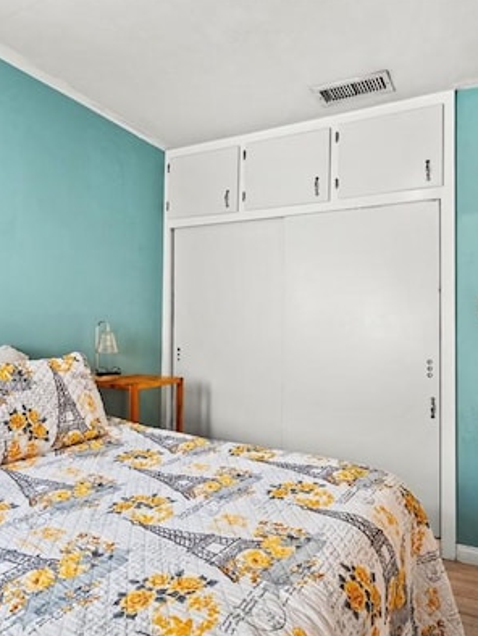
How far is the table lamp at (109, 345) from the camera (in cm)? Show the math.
Edges: (106, 322), (110, 374)
Actual span: about 32.4 cm
Span in the image = sqrt((110 - 106)^2 + (374 - 322)^2) = 52 px
Focal length: about 480 px
Distance = focal length * actual span / span in the image = 480 * 32.4 / 52 = 299.1 cm
